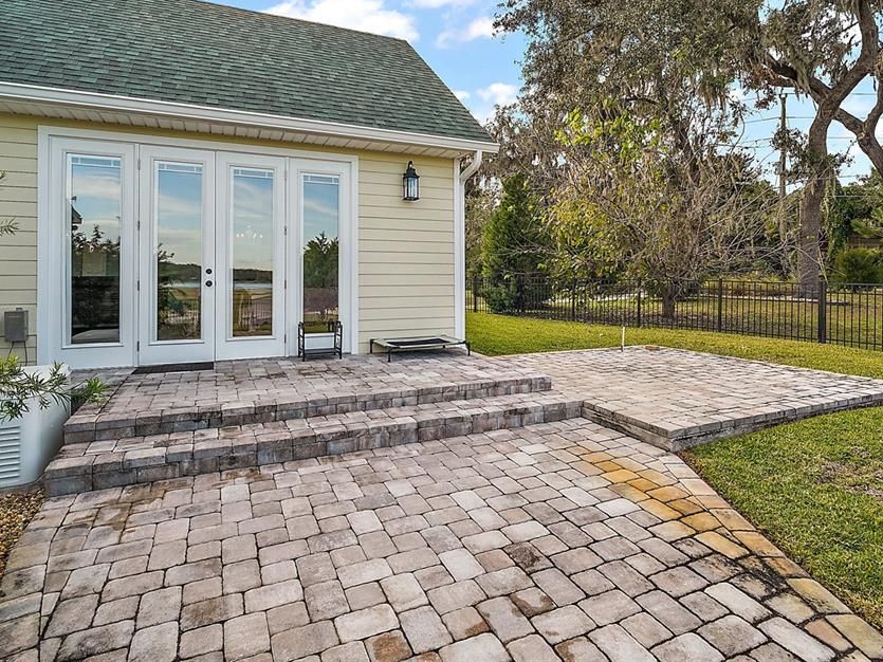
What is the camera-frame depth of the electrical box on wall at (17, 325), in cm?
486.3
